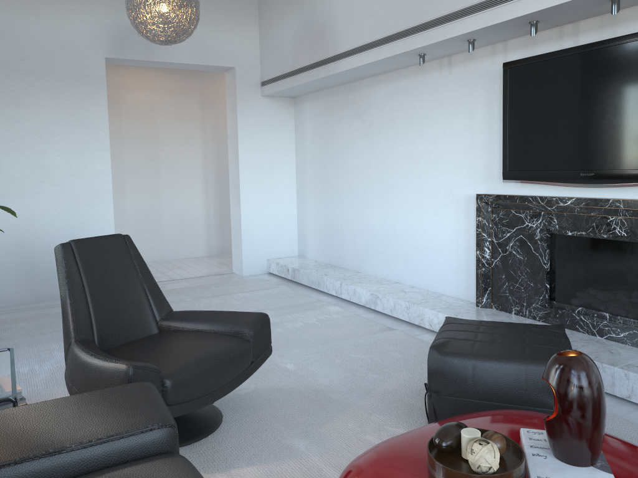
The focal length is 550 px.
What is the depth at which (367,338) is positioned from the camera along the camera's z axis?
11.7 ft

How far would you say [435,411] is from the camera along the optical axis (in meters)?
2.25

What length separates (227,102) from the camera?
5.93 meters

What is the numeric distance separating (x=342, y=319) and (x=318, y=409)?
152cm

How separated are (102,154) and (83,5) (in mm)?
1323

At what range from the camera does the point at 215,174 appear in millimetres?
7282

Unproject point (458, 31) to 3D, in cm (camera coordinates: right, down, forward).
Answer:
(83, -111, 330)

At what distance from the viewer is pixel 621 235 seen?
292cm

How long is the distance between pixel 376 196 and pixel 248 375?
2653 millimetres

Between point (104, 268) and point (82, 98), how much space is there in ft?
9.76

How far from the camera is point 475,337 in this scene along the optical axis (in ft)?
7.78

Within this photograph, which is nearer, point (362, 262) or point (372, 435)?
point (372, 435)

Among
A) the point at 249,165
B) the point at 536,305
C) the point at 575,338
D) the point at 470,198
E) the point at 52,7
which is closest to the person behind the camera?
the point at 575,338

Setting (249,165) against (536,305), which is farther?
(249,165)

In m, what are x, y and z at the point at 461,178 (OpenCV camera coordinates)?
(1.01, -0.27, 3.89)

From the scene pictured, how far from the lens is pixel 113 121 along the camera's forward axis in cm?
660

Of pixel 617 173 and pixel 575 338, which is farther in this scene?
pixel 575 338

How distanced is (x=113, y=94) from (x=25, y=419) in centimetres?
567

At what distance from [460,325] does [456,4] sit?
1.94 meters

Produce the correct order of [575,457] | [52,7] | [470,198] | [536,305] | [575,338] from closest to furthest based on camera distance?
[575,457] < [575,338] < [536,305] < [470,198] < [52,7]

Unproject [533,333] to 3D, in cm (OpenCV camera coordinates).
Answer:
(93, 51, 239)

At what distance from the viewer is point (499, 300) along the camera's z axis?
3.62 meters

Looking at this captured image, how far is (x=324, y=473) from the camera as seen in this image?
6.52 ft
